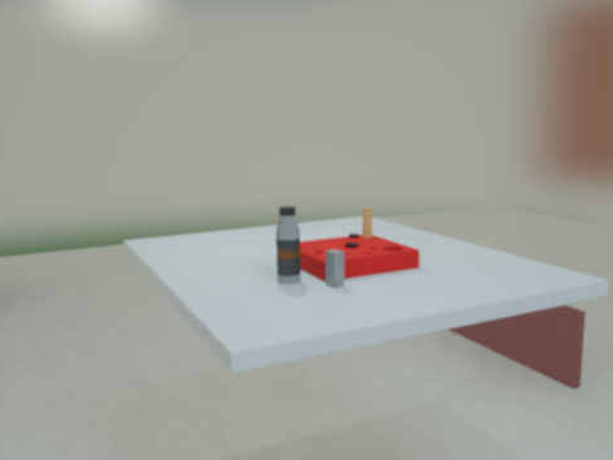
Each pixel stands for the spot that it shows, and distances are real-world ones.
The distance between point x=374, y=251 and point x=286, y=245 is 194 mm.
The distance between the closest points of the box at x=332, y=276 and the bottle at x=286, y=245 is 51 mm.
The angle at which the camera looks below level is 11 degrees.
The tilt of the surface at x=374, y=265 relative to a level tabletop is 90 degrees.
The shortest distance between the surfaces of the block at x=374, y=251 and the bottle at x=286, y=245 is 31 mm.
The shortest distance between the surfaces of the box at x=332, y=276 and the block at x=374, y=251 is 17 mm.
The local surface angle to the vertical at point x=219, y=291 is 90 degrees.
